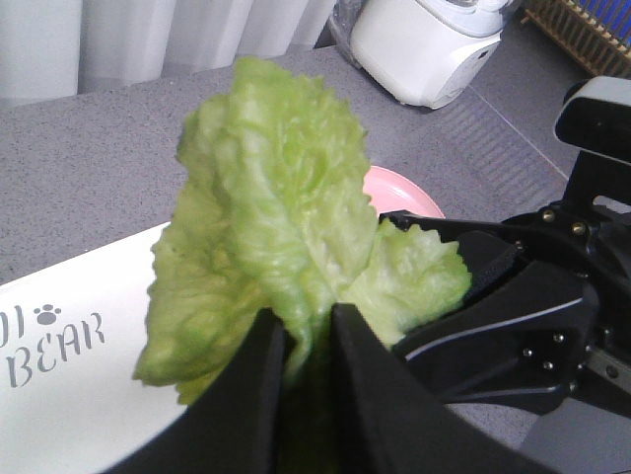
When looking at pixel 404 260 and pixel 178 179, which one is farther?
pixel 178 179

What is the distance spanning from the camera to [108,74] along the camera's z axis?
2.082 feet

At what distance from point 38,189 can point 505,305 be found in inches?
19.26

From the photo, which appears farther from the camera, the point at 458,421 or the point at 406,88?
the point at 406,88

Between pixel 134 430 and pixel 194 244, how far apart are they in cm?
34.9

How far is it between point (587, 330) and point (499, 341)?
0.096 ft

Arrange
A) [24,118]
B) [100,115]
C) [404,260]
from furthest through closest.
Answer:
[100,115] > [24,118] > [404,260]

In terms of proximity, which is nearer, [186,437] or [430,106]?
[186,437]

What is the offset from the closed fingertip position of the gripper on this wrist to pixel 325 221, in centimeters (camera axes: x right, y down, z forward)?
(0.5, -2.9, 0.2)

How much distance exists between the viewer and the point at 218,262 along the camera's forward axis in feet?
0.398

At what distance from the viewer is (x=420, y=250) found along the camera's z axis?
15.6 cm

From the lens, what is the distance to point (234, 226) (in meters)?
0.109

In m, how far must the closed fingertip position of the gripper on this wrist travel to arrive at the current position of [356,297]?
0.022

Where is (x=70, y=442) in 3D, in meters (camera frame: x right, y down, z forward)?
(-0.184, 0.178, 0.384)

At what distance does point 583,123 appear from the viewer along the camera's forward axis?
19.8 cm

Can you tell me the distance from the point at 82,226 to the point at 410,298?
0.435 metres

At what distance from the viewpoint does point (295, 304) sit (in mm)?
104

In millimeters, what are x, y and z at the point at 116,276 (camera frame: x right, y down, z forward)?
(-184, 59, 476)

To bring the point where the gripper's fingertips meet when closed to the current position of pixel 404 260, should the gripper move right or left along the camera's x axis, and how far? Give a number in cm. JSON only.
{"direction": "right", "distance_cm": 3.1}

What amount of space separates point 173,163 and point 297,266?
0.522m

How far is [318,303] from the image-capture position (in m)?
0.109

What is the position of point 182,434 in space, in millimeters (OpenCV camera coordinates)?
(-17, 31, 68)

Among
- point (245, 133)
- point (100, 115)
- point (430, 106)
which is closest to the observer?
point (245, 133)

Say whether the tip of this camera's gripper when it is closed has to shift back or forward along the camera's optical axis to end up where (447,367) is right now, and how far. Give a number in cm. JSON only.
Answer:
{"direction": "forward", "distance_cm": 3.9}

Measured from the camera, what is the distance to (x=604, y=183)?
21.5 centimetres

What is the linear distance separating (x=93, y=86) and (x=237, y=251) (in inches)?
23.98

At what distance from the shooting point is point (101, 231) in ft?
1.656
